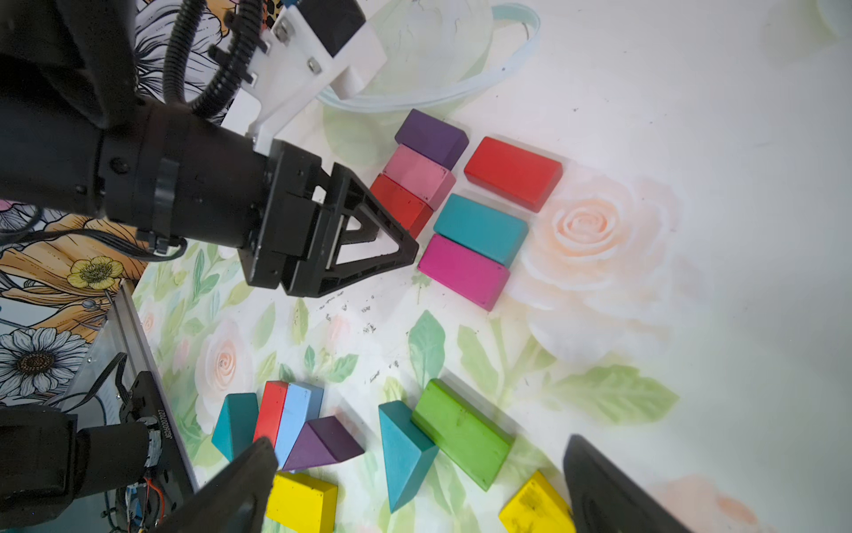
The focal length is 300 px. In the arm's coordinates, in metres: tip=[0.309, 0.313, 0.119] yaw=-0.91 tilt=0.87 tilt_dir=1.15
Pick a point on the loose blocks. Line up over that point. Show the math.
Loose blocks: at (460, 434)
Spot straight below the gripper: (503, 410)
Error right in the picture ≈ -0.023 m
Error up in the picture ≈ -0.012 m
Picture right, in the arm's axes = (cos(yaw), sin(yaw)) = (cos(-0.91), sin(-0.91)) = (0.614, -0.790)
Picture up, in the arm's axes = (-sin(yaw), cos(yaw)) = (0.790, 0.614)
Move = error right * picture right + error up * picture up = -0.023 * (0.614, -0.790) + (-0.012) * (0.790, 0.614) = (-0.024, 0.011) m
Target = tip + move = (0.309, 0.313) + (-0.024, 0.011) = (0.285, 0.324) m
Distance to move = sqrt((-0.024)^2 + 0.011^2) = 0.026 m
Lined up already (within 0.02 m)? 0.026 >= 0.02, so no
